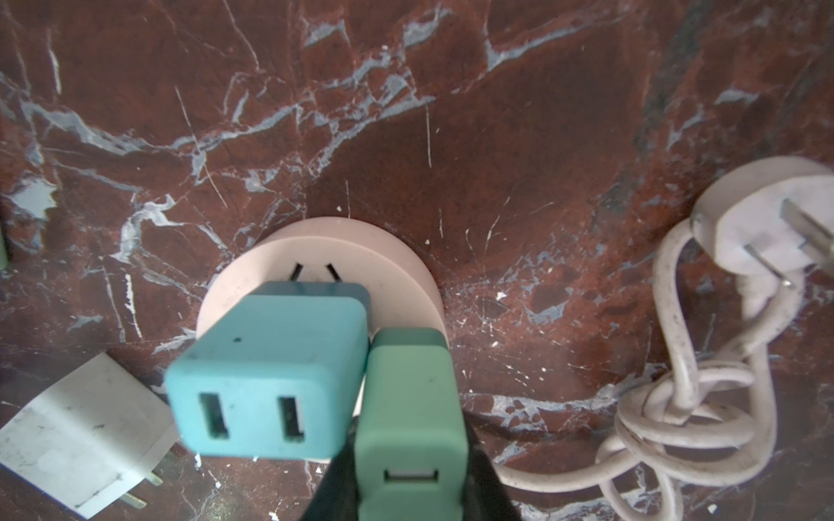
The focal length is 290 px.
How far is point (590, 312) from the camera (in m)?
0.14
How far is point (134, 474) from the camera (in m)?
0.14
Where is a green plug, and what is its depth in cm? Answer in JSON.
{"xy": [412, 446], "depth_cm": 6.6}
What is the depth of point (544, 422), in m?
0.16
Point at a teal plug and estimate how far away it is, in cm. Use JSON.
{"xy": [265, 382], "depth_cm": 6.3}
